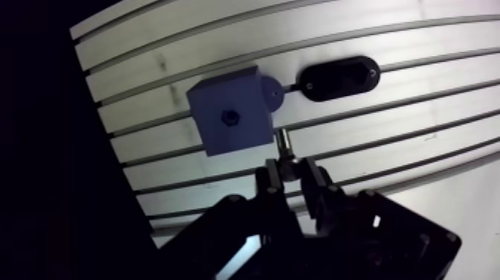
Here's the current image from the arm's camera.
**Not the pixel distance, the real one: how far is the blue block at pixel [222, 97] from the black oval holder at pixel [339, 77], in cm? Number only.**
14.4

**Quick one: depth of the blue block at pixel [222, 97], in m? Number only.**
0.285

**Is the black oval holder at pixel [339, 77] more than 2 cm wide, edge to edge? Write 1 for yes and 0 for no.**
1

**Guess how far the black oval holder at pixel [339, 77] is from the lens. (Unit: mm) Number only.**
320

